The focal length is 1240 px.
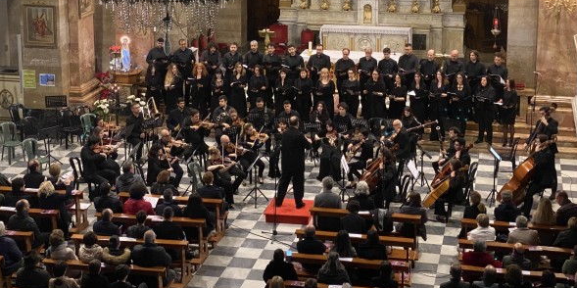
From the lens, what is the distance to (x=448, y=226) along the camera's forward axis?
67.3 ft

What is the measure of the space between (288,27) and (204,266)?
13735 millimetres

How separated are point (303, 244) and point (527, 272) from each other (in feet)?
10.0

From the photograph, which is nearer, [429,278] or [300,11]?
[429,278]

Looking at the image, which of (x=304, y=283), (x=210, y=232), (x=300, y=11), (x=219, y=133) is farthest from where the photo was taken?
(x=300, y=11)

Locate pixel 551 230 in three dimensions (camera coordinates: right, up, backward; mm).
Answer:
(3796, -1254, -18013)

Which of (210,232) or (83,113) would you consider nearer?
(210,232)

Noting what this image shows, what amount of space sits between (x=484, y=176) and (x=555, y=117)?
301cm

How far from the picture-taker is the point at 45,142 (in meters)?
24.8

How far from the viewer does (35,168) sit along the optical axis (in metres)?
20.0

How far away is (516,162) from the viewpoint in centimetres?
2442

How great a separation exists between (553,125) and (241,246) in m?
6.21

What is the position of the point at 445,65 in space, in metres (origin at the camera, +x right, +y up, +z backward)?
(3.18, 1.60, -25.25)

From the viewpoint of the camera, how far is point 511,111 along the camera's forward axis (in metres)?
24.5

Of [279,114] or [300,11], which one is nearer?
[279,114]

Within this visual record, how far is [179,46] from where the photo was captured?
1074 inches

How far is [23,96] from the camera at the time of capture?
26.5 metres

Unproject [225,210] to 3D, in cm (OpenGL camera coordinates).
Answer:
(-101, -106, -1998)

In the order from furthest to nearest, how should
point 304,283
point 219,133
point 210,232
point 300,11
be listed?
point 300,11 → point 219,133 → point 210,232 → point 304,283

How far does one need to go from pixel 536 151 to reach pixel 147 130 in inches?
296

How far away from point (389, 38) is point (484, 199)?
30.1 ft

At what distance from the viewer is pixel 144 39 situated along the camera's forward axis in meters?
28.2

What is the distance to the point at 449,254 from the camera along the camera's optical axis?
1924 cm
